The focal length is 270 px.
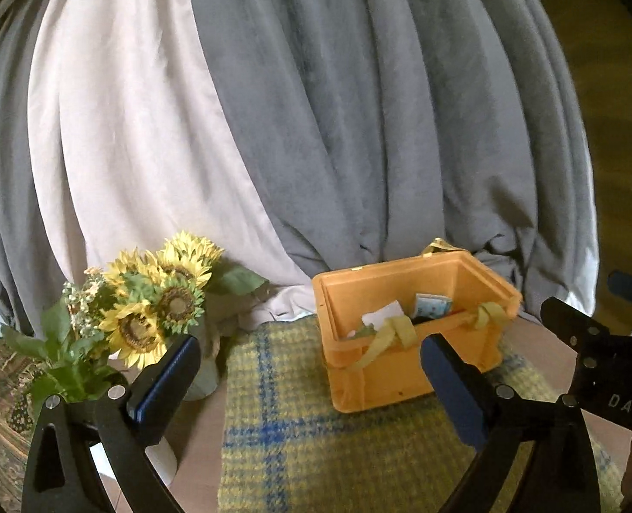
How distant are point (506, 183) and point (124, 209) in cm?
67.7

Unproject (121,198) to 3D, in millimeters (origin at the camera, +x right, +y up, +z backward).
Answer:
(-339, 102, -370)

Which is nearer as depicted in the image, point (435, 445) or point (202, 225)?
point (435, 445)

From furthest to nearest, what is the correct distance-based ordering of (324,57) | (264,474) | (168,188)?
(168,188), (324,57), (264,474)

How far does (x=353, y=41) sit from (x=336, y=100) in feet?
0.41

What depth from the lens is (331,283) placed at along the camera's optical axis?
448 mm

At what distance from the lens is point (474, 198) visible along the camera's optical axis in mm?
443

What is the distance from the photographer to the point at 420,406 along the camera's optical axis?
32.4cm

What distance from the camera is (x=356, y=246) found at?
48.7 cm

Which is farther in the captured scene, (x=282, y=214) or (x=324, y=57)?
(x=282, y=214)

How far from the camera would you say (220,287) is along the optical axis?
429 mm

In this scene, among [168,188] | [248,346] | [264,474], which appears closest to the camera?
[264,474]

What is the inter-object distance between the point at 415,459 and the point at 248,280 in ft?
1.27

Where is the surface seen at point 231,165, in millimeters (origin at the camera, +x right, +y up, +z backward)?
(-156, 169, -462)

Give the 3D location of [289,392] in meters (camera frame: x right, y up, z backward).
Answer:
(-0.041, -0.219, -0.389)

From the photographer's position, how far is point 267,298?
0.58m

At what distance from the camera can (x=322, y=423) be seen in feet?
1.07

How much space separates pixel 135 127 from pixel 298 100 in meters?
0.29

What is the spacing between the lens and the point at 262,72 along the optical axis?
333mm

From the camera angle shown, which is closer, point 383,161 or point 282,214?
point 383,161

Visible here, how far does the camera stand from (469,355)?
1.104ft

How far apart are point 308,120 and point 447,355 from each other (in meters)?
0.37

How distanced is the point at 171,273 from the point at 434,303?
1.407 feet
